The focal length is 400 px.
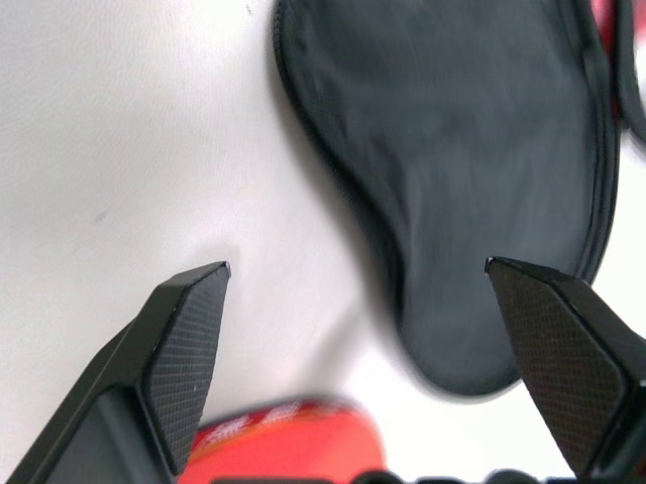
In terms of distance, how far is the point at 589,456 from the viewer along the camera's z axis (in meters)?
0.07

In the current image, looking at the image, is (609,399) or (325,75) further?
(325,75)

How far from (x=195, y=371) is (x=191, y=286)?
1.7 centimetres

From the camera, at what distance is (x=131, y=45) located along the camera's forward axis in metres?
0.10

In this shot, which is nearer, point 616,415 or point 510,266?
point 616,415

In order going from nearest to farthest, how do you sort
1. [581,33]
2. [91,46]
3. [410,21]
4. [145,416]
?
[145,416]
[91,46]
[410,21]
[581,33]

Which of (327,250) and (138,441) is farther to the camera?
(327,250)

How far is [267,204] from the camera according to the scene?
5.04 inches

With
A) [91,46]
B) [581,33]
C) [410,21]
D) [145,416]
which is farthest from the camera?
[581,33]

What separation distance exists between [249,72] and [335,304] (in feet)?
0.27

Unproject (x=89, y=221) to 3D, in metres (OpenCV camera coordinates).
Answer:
(-0.060, -0.005, 0.104)

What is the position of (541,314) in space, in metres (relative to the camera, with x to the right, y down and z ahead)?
(0.045, 0.015, 0.080)

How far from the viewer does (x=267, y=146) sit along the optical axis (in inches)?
4.88

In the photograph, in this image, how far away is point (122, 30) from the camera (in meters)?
0.10

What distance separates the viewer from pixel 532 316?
0.08m

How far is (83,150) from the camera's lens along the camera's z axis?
0.327 ft

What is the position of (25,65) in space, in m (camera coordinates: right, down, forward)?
(-0.066, -0.040, 0.089)

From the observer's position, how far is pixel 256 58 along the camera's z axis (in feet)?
0.38

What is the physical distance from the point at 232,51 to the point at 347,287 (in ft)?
0.29

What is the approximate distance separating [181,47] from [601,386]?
4.68 inches

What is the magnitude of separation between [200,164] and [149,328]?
0.200 ft

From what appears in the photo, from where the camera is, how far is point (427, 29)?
14.0cm

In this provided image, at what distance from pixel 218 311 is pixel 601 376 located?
0.08 metres
